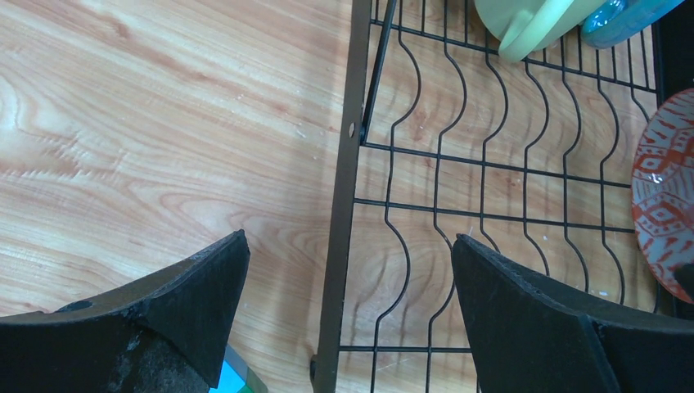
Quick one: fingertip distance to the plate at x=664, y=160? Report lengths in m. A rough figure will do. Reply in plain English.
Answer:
Estimated at 0.25 m.
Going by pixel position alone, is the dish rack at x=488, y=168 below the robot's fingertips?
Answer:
No.
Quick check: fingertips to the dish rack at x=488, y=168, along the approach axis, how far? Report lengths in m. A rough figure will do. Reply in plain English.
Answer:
The dish rack is 0.11 m ahead.
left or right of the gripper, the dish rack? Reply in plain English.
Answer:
Looks like right.
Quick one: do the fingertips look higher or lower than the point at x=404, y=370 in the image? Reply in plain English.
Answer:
The fingertips are higher in the image.
